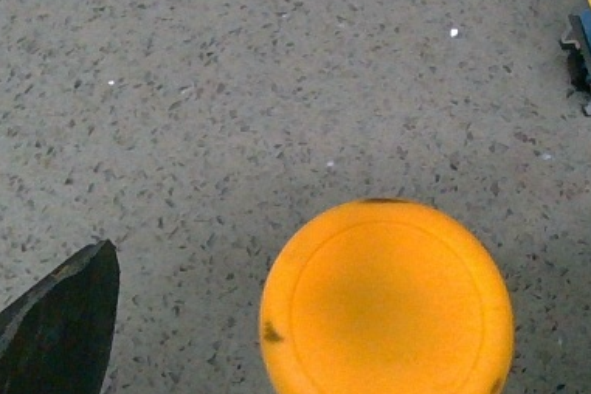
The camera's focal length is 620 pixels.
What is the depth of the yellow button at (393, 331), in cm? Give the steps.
Real span ~ 3.7 cm
Edges: (259, 331), (514, 331)
Apparent span = 514 - 259 = 255 px
Distance = focal length * real span / apparent span = 620 * 3.7 / 255 = 9.0 cm
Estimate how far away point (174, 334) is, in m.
0.160
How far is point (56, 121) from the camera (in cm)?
19.3
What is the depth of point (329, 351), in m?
0.087
